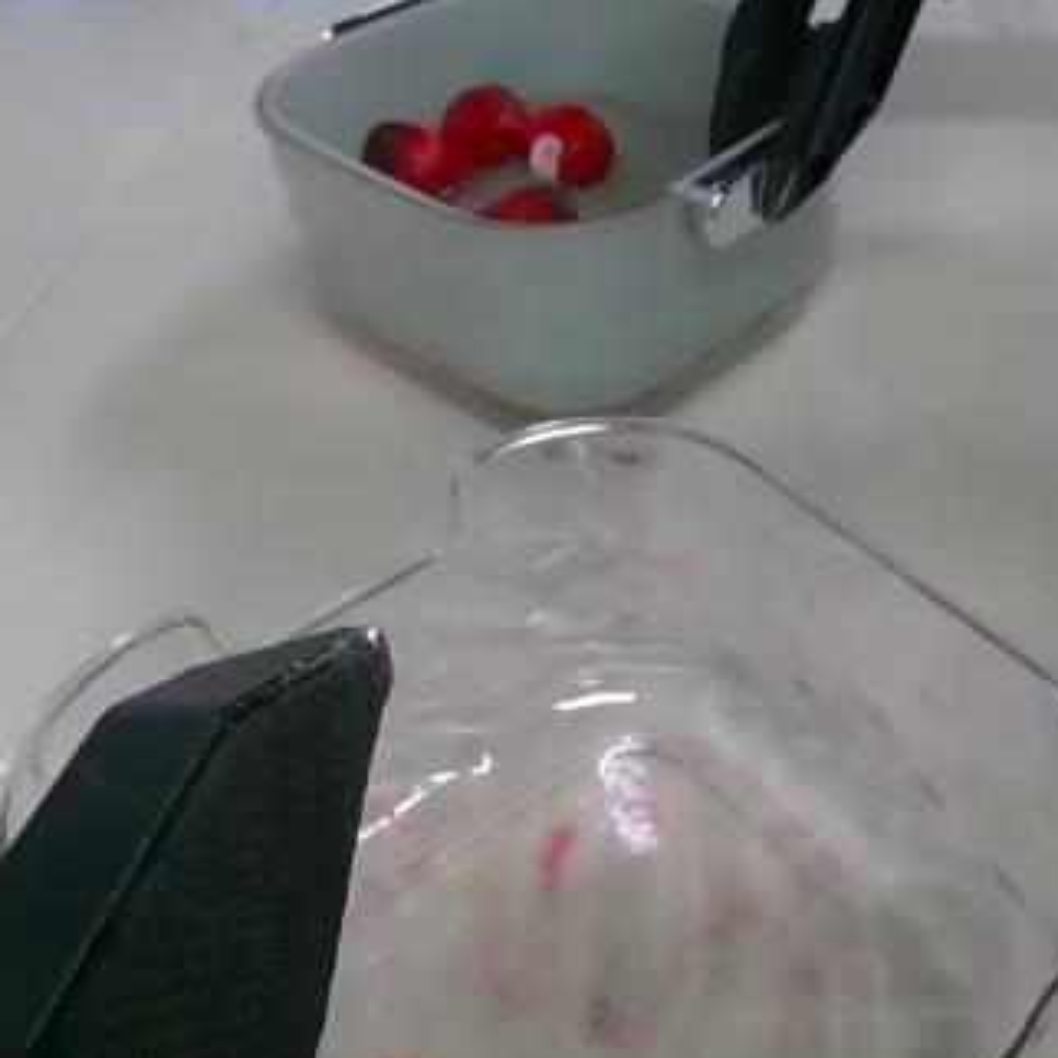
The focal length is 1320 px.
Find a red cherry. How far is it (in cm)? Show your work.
Pixel: (566, 139)
Edges: (530, 144), (612, 144)
Apparent span = 612 - 530 = 82 px
True span: about 2.7 cm
Depth = focal length * true span / apparent span = 1320 * 2.7 / 82 = 43.5 cm
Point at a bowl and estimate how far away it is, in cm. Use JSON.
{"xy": [744, 872], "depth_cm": 27.9}
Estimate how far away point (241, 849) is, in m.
0.072
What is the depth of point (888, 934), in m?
0.267
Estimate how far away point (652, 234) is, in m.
0.344
